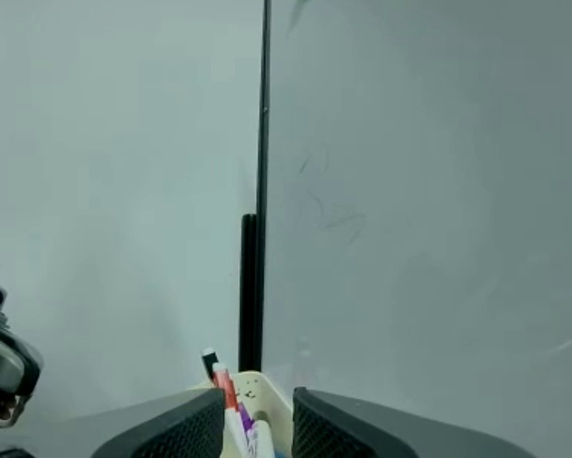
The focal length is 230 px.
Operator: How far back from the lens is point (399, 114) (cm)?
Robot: 9.9 cm
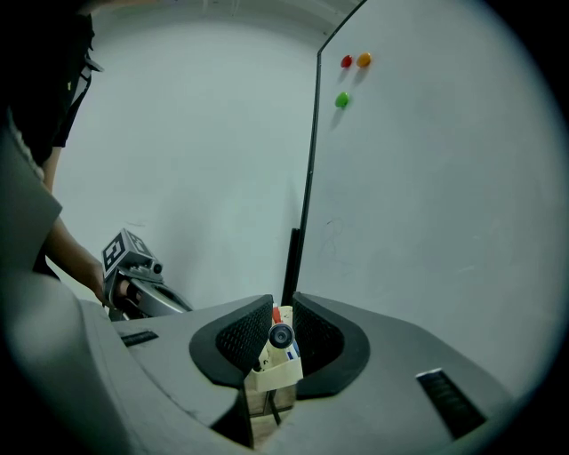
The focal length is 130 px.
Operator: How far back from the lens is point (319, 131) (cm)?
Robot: 23.0 cm
